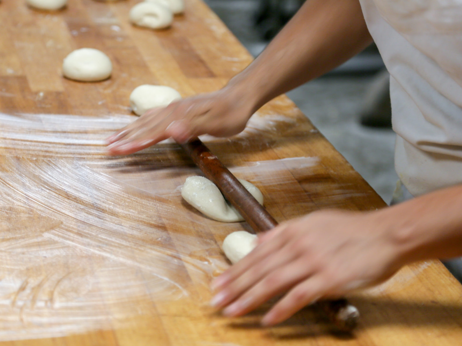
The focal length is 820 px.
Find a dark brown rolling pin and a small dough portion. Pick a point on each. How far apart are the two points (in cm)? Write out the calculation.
Dark brown rolling pin: pixel (259, 218), depth ≈ 79.8 cm
Small dough portion: pixel (214, 198), depth ≈ 84.0 cm
Difference across the image ≈ 4.8 cm
Depth difference = 84.0 - 79.8 = 4.2 cm
Total distance = √(difference across the image² + depth difference²) = √(4.8² + 4.2²) = 6.4 cm
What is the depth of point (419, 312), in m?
0.75
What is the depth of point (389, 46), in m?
0.88
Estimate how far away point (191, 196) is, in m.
0.84
